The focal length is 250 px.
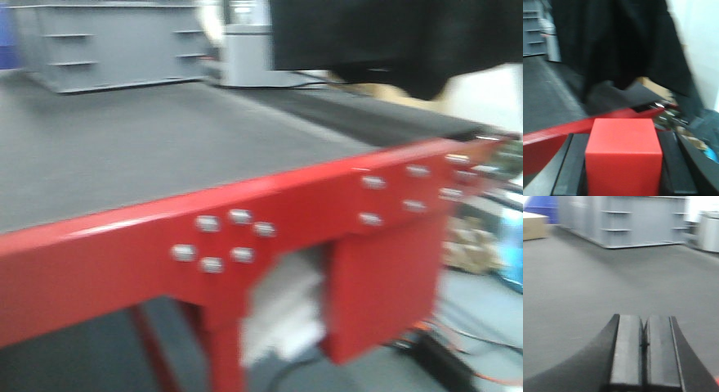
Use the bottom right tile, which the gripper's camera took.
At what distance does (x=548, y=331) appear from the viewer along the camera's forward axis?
0.413 m

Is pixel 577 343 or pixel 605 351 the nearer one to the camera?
pixel 605 351

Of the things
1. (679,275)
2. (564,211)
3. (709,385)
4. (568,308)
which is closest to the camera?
(709,385)

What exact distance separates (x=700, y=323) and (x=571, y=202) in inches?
35.44

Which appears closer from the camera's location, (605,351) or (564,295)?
(605,351)

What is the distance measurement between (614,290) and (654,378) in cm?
51.8

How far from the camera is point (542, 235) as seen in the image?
3.653 ft

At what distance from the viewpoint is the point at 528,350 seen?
0.364 m

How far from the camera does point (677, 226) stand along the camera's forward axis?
1.087 meters

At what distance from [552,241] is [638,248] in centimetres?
35.5

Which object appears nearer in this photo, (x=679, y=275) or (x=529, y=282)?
(x=529, y=282)

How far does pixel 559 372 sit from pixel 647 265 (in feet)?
2.434

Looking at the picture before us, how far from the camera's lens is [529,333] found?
405 millimetres

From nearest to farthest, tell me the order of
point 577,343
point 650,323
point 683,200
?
point 650,323 < point 577,343 < point 683,200

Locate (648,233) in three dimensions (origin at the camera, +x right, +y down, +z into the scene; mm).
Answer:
(111, -248, 1002)

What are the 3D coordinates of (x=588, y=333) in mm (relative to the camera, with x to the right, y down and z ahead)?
(-52, 63, 413)

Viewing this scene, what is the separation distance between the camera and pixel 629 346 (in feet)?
0.282

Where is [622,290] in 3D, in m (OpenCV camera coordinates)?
(0.002, -0.008, 0.592)

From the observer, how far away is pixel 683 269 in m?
0.772

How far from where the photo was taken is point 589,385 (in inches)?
2.48

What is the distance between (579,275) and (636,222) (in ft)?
1.321

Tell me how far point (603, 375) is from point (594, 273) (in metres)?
0.633

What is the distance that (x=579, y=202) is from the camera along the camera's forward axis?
41.95 inches
